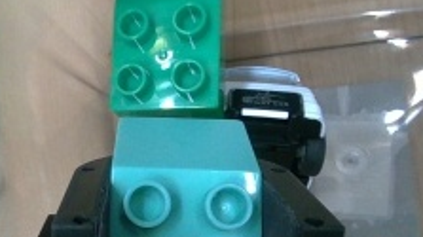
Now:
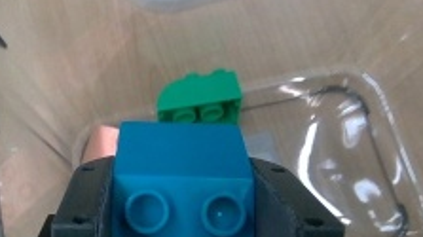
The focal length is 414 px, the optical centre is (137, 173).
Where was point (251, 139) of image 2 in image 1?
[369, 90]
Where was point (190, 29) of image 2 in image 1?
out of view
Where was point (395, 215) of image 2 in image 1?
out of view
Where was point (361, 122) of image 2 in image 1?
out of view
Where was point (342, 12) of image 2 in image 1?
out of view
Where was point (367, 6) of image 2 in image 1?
out of view
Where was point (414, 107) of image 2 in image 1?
out of view
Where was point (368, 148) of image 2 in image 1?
out of view
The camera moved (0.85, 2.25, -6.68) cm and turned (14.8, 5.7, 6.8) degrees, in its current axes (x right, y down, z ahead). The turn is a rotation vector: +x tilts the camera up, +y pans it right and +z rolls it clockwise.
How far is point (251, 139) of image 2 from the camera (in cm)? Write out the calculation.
Same point in image 1: (369, 90)
Lens distortion: small
Corrected for the turn = (369, 90) rotated by (-14.8, -5.7, -6.8) degrees = (308, 177)
Shift in x = 308 − 251 = 57 px
Pixels from centre = 308 − 137 = 171 px
Depth = (focal length × move right − pixels from centre × move ahead) / shift = (414 × 0.85 − 171 × (-6.68)) / 57 = (351.9 − (-1142.28)) / 57 = 1494.18 / 57 = 26.2 cm
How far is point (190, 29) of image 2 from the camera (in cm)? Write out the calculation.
Same point in image 1: out of view, so can't triangulate
Estimated depth ≈ 27.8 cm
